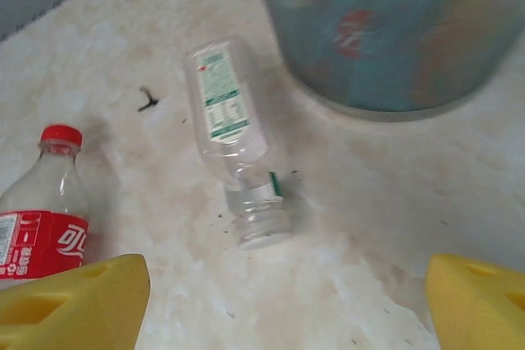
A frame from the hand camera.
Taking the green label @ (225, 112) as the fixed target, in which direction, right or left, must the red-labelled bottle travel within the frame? right
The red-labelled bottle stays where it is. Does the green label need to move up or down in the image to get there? down
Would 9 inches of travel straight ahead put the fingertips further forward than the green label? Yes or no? Yes
